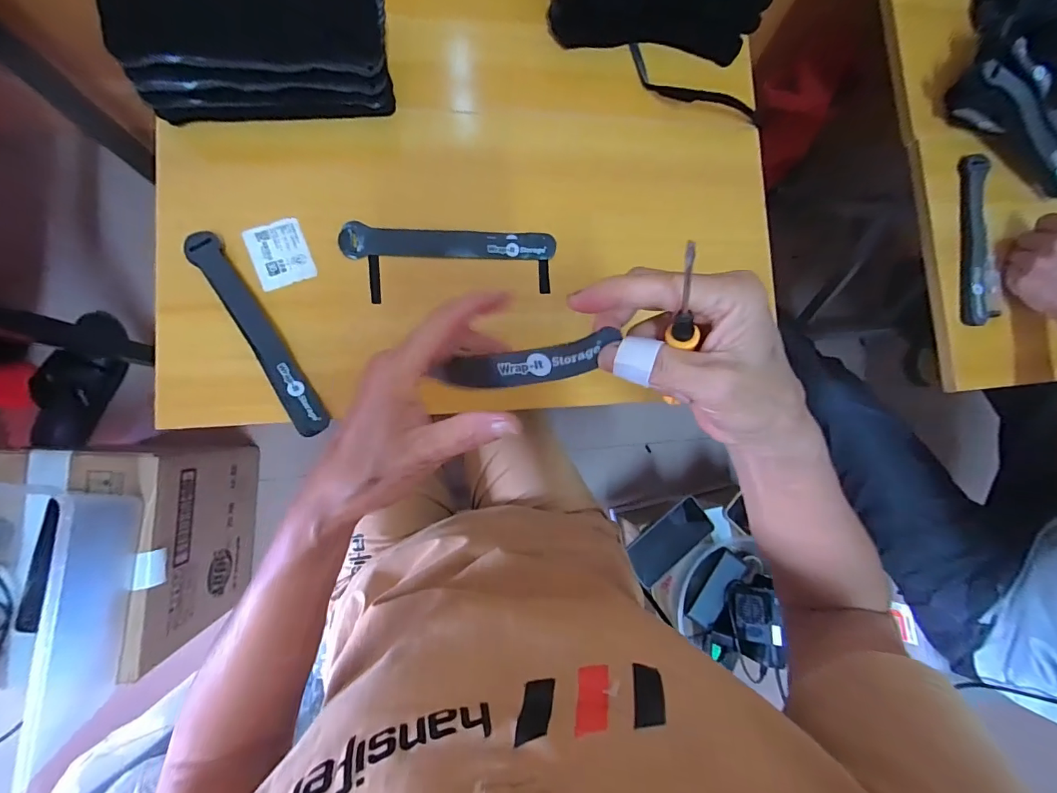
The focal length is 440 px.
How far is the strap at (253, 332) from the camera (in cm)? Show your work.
Endpoints: (194, 232), (321, 431)
True size ~ 20.5 cm
Size in the image = sqrt((321 - 194)**2 + (431 - 232)**2) = 236 px
Distance from the camera = focal length * true size / size in the image = 440 * 20.5 / 236 = 38.2 cm
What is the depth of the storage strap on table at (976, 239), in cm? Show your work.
Endpoints: (973, 153), (975, 326)
True size ~ 19.8 cm
Size in the image = sqrt((975 - 973)**2 + (326 - 153)**2) = 173 px
Distance from the camera = focal length * true size / size in the image = 440 * 19.8 / 173 = 50.4 cm
